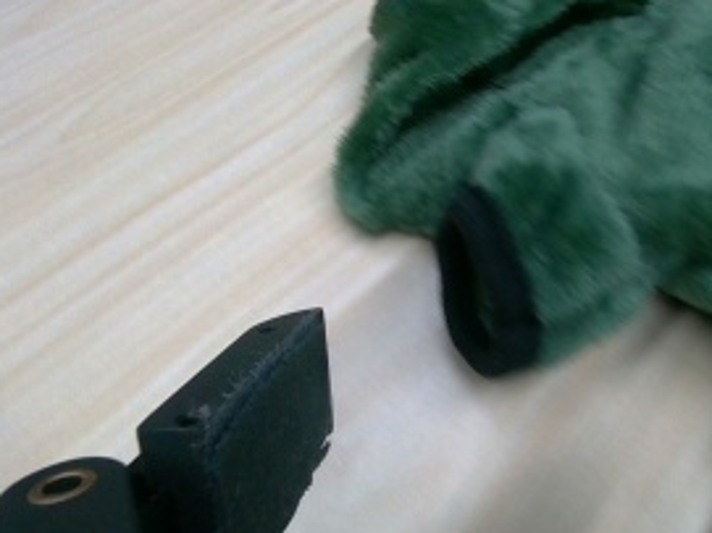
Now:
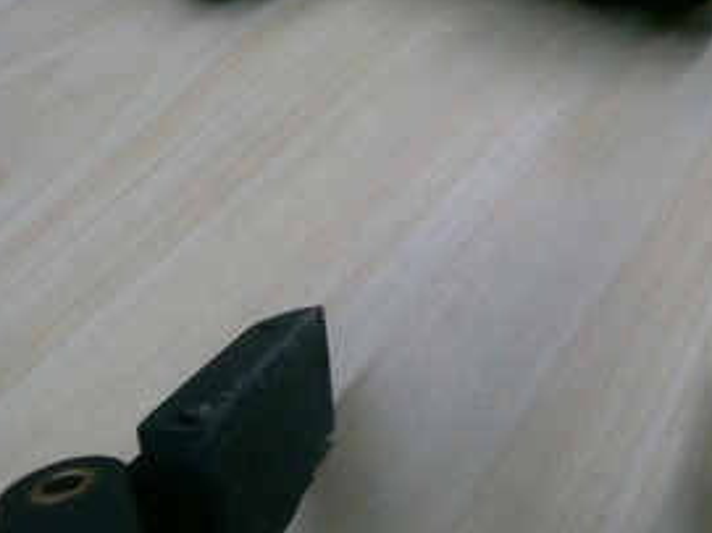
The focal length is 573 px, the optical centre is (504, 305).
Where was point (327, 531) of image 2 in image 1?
out of view
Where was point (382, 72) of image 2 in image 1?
[669, 486]
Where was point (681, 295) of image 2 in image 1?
out of view
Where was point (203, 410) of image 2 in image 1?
on the gripper
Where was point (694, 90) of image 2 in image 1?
out of view
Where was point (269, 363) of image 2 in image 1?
on the gripper
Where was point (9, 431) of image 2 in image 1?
out of view
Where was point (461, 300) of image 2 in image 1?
out of view
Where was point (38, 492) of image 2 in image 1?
on the gripper
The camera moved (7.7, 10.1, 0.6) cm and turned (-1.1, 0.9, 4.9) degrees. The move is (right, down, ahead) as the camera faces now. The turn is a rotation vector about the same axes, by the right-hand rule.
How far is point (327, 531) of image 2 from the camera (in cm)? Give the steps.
In image 1: out of view, so can't triangulate
Depth ≈ 9.5 cm
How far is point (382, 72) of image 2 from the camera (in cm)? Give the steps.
In image 1: (669, 486)
Lens distortion: small
With the camera's turn undone = (669, 486) rotated by (1.1, -0.9, -4.9) degrees = (673, 459)
Parallax in y = 459 − 72 = 387 px
Pixels from centre = 459 − 305 = 154 px
Depth = (focal length × move down − pixels from centre × move ahead) ÷ parallax = (573 × 10.1 − 154 × 0.6) ÷ 387 = (5787.3 − 92.4) ÷ 387 = 5694.9 ÷ 387 = 14.7 cm
